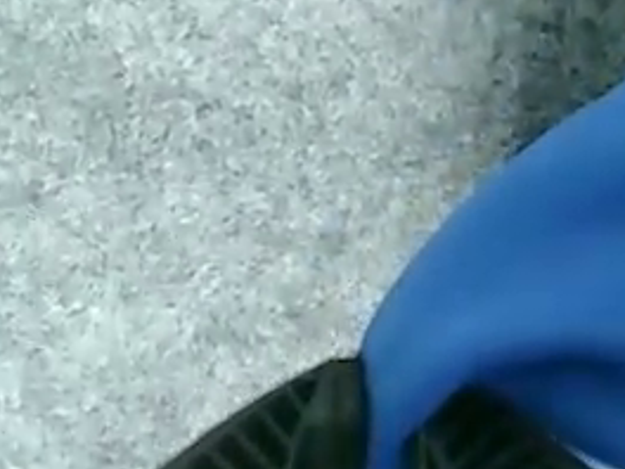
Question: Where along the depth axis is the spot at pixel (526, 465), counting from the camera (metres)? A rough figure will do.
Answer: About 0.11 m.

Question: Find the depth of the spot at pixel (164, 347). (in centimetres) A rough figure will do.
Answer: 19 cm from the camera.

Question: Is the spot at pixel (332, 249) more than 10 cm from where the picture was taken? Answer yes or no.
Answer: Yes.

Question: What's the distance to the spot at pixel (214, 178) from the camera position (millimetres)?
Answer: Close to 178 mm.

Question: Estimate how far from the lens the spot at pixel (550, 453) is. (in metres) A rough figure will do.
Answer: The spot at pixel (550, 453) sits about 0.11 m away.

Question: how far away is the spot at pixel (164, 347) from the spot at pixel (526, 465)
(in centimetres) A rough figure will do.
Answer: It comes to 9 cm.

